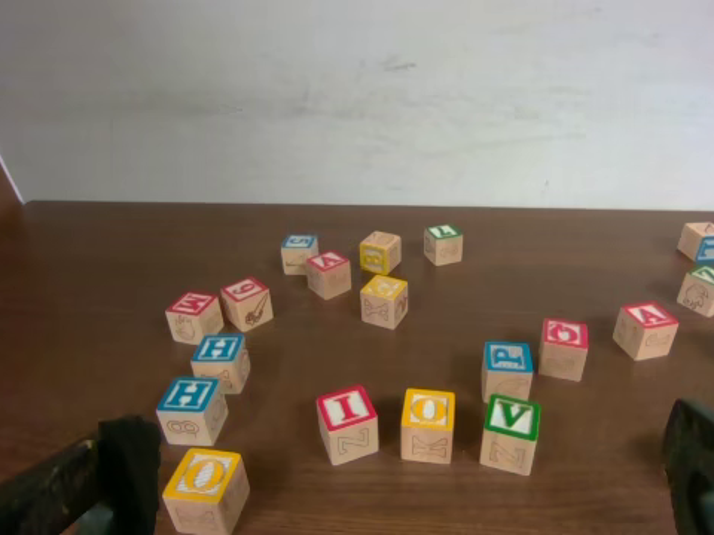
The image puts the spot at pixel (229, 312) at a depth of 41 cm.
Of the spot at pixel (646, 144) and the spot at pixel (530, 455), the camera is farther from the spot at pixel (646, 144).
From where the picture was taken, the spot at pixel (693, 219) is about 55 cm away.
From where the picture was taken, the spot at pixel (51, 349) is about 41 cm away.
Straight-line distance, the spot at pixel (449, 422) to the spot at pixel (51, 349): 33 cm.
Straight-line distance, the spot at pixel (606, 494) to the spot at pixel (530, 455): 5 cm.
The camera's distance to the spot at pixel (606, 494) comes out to 26 cm.
